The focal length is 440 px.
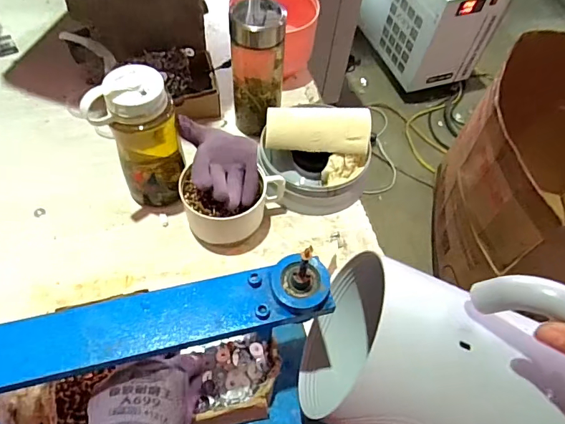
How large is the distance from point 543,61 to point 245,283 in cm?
144.5

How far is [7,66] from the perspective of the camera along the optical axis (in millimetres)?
743

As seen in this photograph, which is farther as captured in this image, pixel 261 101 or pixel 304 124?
pixel 261 101

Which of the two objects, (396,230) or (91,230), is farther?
(396,230)

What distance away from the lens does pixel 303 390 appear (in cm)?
43.7

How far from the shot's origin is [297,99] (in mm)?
760

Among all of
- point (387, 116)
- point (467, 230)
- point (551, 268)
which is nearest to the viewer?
point (551, 268)

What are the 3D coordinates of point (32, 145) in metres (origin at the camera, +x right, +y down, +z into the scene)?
(-0.376, -0.100, 0.657)

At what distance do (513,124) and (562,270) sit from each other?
1001 millimetres

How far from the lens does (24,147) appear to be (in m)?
0.654

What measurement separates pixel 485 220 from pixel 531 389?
0.696 m

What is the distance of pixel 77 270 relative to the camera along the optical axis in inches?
21.98

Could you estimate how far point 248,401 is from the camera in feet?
1.418

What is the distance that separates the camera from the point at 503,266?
37.12 inches

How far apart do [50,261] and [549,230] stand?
0.829m

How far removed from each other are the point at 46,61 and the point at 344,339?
679 millimetres

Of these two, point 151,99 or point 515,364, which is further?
point 151,99

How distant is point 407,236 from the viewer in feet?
4.671

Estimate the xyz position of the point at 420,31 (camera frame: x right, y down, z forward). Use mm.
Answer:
(480, -628, 1527)

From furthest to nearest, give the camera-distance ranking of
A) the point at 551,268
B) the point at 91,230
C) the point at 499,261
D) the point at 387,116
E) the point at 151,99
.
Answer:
the point at 387,116, the point at 499,261, the point at 551,268, the point at 91,230, the point at 151,99

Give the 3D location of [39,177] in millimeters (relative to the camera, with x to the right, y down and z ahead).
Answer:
(-351, -50, 630)

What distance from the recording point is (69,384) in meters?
0.429

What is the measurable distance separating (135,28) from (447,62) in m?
1.340
